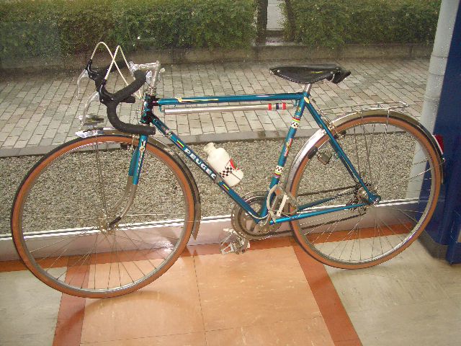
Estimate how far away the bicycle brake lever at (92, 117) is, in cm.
141.7
